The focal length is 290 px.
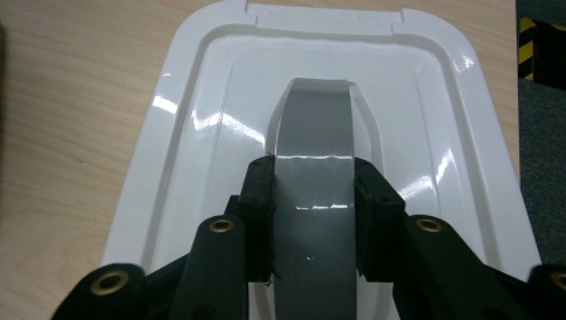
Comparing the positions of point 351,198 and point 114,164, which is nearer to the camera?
point 351,198

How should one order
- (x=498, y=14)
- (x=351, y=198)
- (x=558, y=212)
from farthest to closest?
(x=558, y=212)
(x=498, y=14)
(x=351, y=198)

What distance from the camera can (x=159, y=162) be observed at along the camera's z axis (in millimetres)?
158

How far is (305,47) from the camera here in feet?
0.667

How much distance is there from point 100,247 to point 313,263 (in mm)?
126

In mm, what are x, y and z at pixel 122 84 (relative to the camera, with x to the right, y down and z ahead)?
(-108, -51, 195)

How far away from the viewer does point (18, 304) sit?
13.7cm

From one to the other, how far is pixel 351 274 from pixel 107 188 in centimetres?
14.6

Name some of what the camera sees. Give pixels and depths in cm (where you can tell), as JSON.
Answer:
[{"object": "lid", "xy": [200, 154], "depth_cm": 16.7}, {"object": "grey handle", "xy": [314, 126]}]

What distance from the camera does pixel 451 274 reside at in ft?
0.172

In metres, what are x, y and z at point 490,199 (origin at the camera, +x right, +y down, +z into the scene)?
(0.108, 0.021, 0.150)

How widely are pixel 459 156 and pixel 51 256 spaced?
225 millimetres

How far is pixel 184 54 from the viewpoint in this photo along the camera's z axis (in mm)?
190

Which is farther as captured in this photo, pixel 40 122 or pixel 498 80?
pixel 498 80

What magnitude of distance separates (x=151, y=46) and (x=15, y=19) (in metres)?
0.108

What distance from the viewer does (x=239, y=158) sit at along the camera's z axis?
0.537 feet

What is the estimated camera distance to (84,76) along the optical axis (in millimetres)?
197

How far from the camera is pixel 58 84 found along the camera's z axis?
19.3 centimetres
